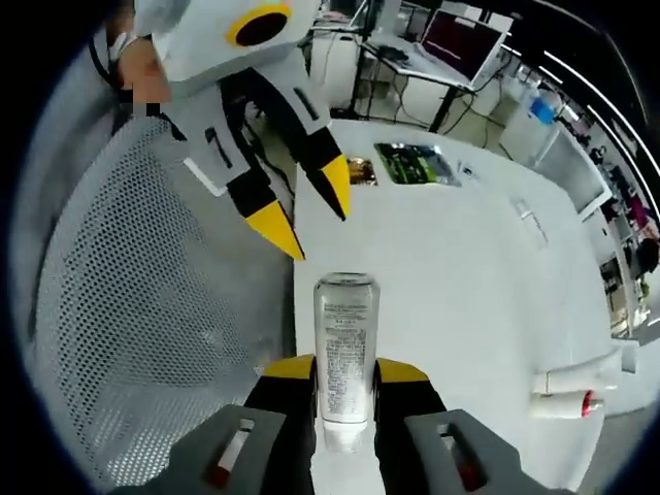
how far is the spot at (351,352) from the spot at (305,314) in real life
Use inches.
Looks like 5.9 in.
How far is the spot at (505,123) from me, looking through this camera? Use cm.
Looks like 226.1 cm.
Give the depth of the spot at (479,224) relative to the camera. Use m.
About 0.333 m from the camera.
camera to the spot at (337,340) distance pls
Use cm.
The camera is 9.0 cm from the spot at (337,340).
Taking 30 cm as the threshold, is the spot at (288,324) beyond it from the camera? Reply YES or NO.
NO.
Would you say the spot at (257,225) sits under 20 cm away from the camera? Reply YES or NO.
YES.
